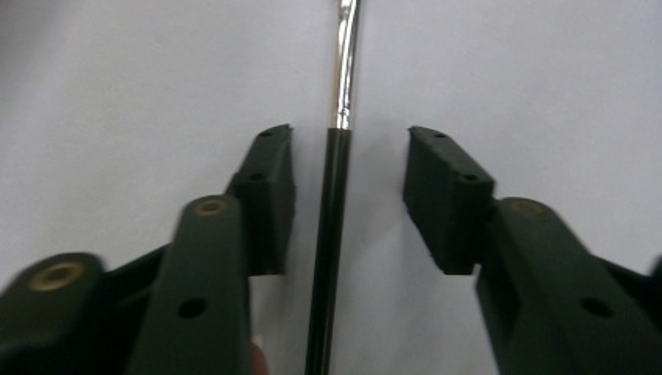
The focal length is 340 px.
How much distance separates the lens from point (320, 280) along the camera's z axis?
4.12 inches

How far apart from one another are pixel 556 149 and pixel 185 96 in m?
0.120

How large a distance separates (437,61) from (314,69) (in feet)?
0.129

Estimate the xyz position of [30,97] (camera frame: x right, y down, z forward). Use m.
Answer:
(-0.094, -0.028, 0.105)

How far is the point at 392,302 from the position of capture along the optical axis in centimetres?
10.8

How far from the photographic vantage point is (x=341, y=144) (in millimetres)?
104

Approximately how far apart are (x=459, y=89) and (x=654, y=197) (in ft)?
0.243

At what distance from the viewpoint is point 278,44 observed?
10.6 cm

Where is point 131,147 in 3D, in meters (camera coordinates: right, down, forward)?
(-0.062, -0.012, 0.105)

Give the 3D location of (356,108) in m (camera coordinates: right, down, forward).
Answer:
(0.009, -0.025, 0.106)

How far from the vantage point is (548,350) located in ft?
0.159

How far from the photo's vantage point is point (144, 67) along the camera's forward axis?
0.105 metres

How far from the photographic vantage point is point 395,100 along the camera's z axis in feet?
0.349

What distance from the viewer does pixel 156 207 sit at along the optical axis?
0.105m

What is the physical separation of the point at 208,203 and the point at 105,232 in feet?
0.191

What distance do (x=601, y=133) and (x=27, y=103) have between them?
18.4 centimetres

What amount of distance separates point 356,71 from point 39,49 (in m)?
0.100

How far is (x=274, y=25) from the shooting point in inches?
4.15
